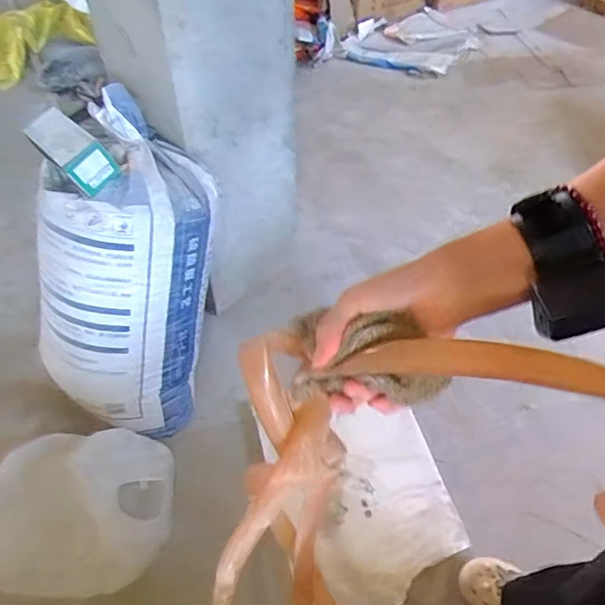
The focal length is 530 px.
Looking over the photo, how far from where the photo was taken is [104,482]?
1.047 m

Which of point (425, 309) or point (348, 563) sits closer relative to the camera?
point (425, 309)

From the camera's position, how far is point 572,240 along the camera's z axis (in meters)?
0.315

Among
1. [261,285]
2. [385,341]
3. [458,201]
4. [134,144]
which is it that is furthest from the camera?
[458,201]

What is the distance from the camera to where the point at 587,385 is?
262 mm

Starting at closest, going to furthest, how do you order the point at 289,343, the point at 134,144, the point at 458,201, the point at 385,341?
the point at 385,341 → the point at 289,343 → the point at 134,144 → the point at 458,201

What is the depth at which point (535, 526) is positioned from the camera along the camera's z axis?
109.9cm

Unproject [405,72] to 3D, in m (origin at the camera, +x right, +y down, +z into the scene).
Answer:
(0.470, -1.046, 2.395)

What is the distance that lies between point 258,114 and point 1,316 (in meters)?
0.917

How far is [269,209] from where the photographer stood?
138.9 cm

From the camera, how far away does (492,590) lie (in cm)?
98.4

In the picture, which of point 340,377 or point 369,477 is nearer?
point 340,377

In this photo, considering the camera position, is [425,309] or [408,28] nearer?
[425,309]

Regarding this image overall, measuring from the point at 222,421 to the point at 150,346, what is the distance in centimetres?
29.9

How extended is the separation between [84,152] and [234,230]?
0.519 meters

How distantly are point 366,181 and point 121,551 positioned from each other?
55.91 inches

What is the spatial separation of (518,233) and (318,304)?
4.231 ft

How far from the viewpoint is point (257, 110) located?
1.139 metres

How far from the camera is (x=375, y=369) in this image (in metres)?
0.329

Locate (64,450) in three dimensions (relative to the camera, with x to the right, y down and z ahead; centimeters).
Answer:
(-47.7, 29.7, 105.9)

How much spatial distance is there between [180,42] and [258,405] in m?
0.788

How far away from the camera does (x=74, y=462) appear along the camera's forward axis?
105.1cm

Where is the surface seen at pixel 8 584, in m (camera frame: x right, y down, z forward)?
(-0.518, 0.497, 0.929)
